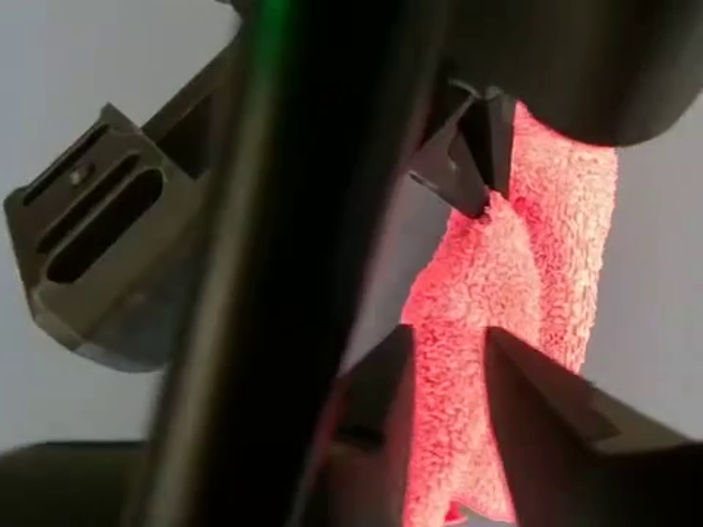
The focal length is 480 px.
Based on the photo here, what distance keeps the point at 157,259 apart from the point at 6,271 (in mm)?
206

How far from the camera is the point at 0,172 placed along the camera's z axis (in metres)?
0.252

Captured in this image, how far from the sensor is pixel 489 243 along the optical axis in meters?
0.153

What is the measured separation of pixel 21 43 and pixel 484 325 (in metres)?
0.274

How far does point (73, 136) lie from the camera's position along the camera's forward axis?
0.249 meters

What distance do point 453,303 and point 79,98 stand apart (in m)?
0.219

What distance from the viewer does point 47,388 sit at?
23.3 centimetres

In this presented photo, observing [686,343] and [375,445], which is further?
[686,343]

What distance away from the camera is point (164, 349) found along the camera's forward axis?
0.299ft

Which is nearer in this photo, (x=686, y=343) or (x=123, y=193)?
(x=123, y=193)

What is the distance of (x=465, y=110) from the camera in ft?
0.405

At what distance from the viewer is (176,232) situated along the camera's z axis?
0.086m

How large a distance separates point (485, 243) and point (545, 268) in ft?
0.081

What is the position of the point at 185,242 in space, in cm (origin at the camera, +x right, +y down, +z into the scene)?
(-2.9, -0.4, 8.6)

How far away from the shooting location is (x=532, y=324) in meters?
0.153

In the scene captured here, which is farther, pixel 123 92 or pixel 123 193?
pixel 123 92

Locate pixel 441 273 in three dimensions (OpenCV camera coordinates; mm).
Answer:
(30, 3, 152)
